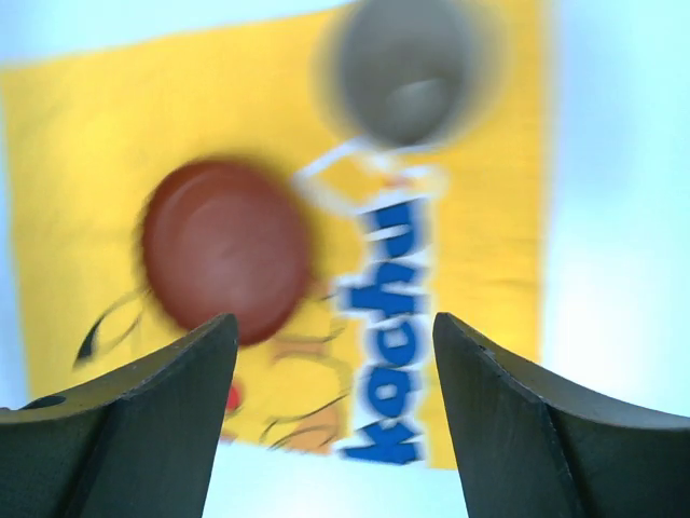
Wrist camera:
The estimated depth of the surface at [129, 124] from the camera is 41.3cm.
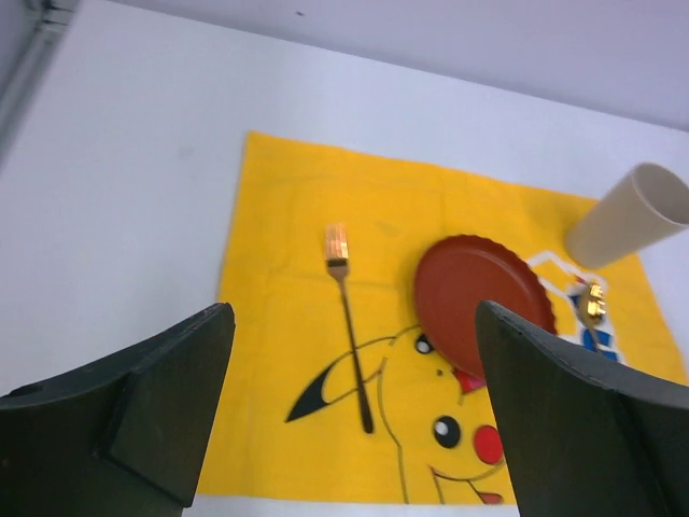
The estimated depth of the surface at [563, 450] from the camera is 8.7cm.
